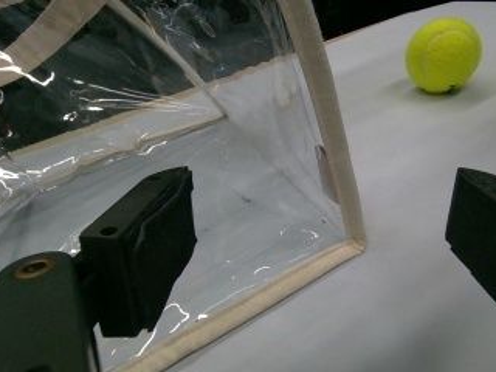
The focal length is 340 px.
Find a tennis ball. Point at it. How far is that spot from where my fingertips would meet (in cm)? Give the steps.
Where the fingertips would meet: at (327, 192), depth ≈ 11.2 cm
Tennis ball: at (444, 48), depth ≈ 29.2 cm
Ahead = object depth - fingertip depth = 29.2 - 11.2 = 18.0 cm
Right of the fingertips ≈ 11.8 cm
Down from the fingertips ≈ -12.2 cm
Total distance = sqrt(ahead^2 + right^2 + down^2) = sqrt(18.0^2 + 11.8^2 + (-12.2)^2) = 24.7 cm
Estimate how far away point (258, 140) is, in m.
0.32
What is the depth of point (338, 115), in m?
0.15
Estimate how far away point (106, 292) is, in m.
0.07
